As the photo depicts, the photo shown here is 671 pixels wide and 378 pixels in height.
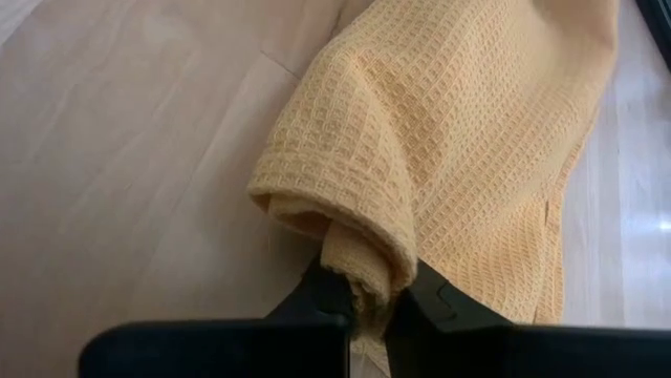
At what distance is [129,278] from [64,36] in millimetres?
54

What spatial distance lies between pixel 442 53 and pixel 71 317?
136 mm

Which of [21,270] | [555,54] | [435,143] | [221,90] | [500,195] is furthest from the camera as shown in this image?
[555,54]

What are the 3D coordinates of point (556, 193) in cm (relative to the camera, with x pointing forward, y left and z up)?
(20.3, -13.2, -0.2)

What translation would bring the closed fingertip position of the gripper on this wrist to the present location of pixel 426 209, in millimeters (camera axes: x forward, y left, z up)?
(21, -24, 11)

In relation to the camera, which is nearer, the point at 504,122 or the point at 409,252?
the point at 409,252

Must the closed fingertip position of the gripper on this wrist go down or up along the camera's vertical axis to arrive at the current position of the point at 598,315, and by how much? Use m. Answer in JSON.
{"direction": "down", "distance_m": 0.068}

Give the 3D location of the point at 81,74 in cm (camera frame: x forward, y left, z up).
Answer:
(7.4, 5.6, 2.5)

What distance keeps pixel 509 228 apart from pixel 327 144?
117 mm

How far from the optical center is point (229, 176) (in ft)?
0.30

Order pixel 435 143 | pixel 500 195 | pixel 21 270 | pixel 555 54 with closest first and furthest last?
pixel 21 270 < pixel 435 143 < pixel 500 195 < pixel 555 54

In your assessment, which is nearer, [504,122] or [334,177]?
[334,177]

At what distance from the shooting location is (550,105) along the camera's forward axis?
185 millimetres

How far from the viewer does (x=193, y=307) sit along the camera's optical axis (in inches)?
3.25

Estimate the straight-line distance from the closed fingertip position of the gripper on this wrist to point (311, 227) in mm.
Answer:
23

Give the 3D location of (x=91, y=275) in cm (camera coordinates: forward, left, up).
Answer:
(7.1, 5.1, -1.8)

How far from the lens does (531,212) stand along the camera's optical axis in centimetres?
17.8

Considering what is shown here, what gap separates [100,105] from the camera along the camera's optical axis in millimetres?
75

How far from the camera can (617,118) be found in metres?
0.32

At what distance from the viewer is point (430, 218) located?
131mm

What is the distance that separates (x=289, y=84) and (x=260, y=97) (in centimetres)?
1.2

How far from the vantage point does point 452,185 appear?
0.456 ft

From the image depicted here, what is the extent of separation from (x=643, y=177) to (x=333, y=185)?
407mm

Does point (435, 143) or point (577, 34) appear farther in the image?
point (577, 34)

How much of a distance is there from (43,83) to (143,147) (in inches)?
0.85

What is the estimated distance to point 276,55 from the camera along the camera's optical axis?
0.10 m

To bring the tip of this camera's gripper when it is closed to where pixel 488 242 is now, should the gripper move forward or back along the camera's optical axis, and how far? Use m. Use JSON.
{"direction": "forward", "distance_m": 0.043}
